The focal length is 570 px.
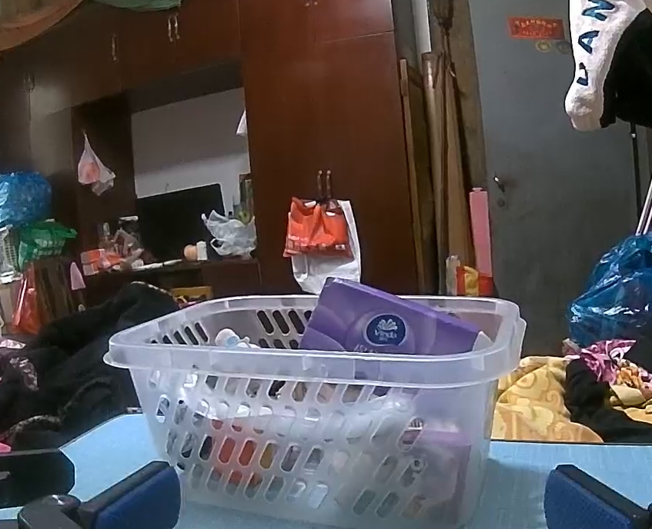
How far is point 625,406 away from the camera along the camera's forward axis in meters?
1.078

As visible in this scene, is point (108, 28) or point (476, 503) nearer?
point (476, 503)

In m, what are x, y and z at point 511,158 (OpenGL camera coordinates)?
(0.896, 0.537, -2.693)

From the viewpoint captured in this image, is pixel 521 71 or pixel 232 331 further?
pixel 521 71

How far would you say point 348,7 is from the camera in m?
2.562

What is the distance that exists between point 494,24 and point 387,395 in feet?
9.101

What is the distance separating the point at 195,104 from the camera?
134.44 inches

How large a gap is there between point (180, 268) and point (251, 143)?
30.88 inches

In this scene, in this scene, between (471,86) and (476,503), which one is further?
(471,86)

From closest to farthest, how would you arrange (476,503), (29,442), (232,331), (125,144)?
(476,503) < (232,331) < (29,442) < (125,144)

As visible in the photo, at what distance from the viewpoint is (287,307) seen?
0.535 m

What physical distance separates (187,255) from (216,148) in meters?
0.725

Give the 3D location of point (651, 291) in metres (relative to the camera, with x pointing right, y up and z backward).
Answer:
(0.951, -0.059, -1.498)

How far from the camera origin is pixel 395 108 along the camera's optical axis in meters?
2.558

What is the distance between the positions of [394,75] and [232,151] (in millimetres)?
1214

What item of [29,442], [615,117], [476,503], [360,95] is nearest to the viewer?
[476,503]

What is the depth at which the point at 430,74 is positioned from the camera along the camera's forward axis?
2.869 m

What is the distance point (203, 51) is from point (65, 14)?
3.722 feet

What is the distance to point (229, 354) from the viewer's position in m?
0.349

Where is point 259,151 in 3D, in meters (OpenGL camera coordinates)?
(-0.327, 0.558, -2.796)

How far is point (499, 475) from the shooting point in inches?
16.29

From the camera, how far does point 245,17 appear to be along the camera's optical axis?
8.962 ft

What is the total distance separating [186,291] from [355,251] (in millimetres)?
975
